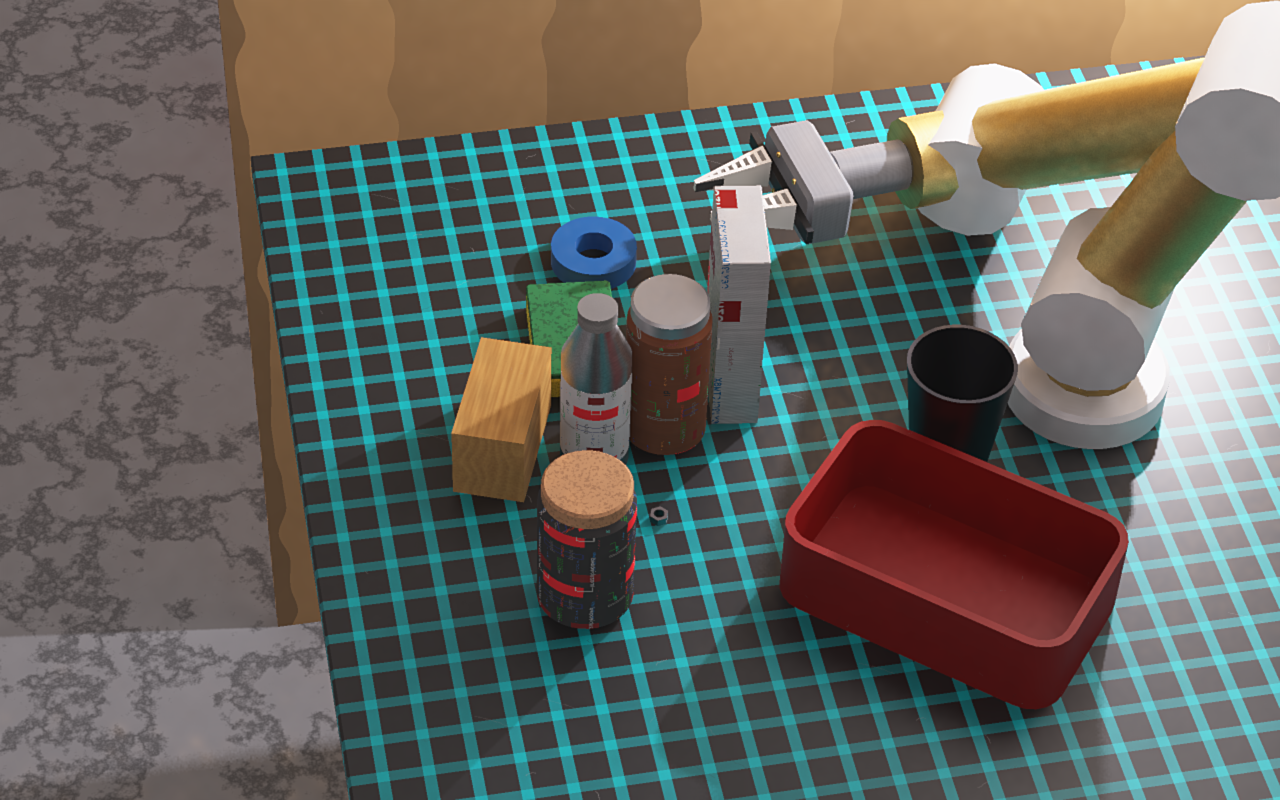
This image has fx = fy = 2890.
Which sits further from the lens, the nut at [659, 512] or the spot at pixel [739, 114]? Answer: The spot at pixel [739, 114].
Give the depth of the jar at [669, 363] relative to the camera. Answer: 218cm.
How much distance lies between the jar at [669, 363] and the nut at [659, 512], point to point? Answer: 12cm.
Distance of the cup at [959, 387] relative to the box at [737, 302]? Answer: 19cm.
The spot at pixel [1155, 122] — depth? Answer: 212cm.
